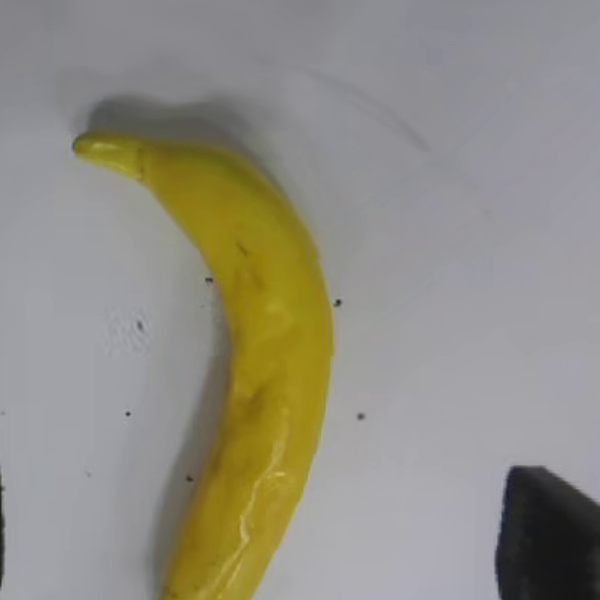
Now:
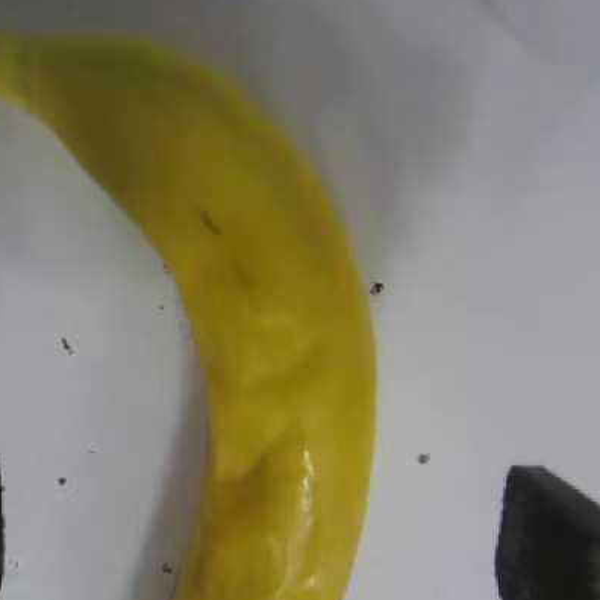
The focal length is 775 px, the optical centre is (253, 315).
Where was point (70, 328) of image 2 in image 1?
[145, 314]
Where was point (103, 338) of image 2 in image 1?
[165, 322]
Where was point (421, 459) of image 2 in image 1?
[359, 416]
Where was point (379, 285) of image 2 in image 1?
[339, 301]
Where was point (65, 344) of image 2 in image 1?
[138, 324]
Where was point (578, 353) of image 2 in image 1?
[460, 356]
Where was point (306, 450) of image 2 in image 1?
[287, 385]
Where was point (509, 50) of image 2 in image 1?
[423, 167]
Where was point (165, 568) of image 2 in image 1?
[188, 478]
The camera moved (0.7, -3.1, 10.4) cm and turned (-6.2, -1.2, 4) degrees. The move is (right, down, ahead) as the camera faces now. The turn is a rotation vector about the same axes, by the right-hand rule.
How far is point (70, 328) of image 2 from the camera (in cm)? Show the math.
In image 1: (145, 314)
Lens distortion: small
With the camera's turn undone = (145, 314) rotated by (6.2, 1.2, -4) degrees = (158, 237)
Parallax in y = 237 - 328 = -91 px
Pixels from centre = 237 - 315 = -78 px
Depth = (focal length * move down - pixels from centre * move ahead) / parallax = (775 * (-3.1) - (-78) * 10.4) / (-91) = (-2402.5 - (-811.2)) / (-91) = -1591.3 / (-91) = 17.5 cm
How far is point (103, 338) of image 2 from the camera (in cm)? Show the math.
In image 1: (165, 322)
Lens distortion: small
With the camera's turn undone = (165, 322) rotated by (6.2, 1.2, -4) degrees = (179, 244)
Parallax in y = 244 - 338 = -94 px
Pixels from centre = 244 - 315 = -71 px
Depth = (focal length * move down - pixels from centre * move ahead) / parallax = (775 * (-3.1) - (-71) * 10.4) / (-94) = (-2402.5 - (-738.4)) / (-94) = -1664.1 / (-94) = 17.7 cm
